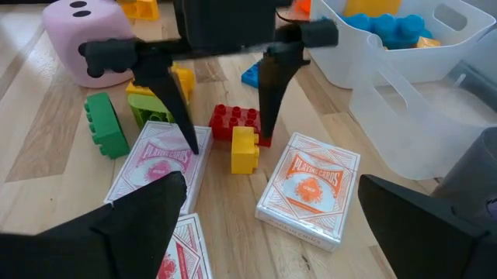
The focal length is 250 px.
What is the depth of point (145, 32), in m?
0.406
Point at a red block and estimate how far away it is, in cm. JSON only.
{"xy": [230, 116], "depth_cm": 26.0}
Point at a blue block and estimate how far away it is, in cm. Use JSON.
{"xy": [251, 74], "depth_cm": 32.2}
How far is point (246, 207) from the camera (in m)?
0.214
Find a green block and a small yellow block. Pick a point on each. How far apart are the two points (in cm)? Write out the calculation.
Green block: pixel (106, 129), depth ≈ 22.3 cm
Small yellow block: pixel (244, 147), depth ≈ 21.7 cm
Difference across the image ≈ 12.4 cm
Depth difference = 22.3 - 21.7 = 0.6 cm
Total distance = √(difference across the image² + depth difference²) = √(12.4² + 0.6²) = 12.4 cm
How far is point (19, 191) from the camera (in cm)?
21.3
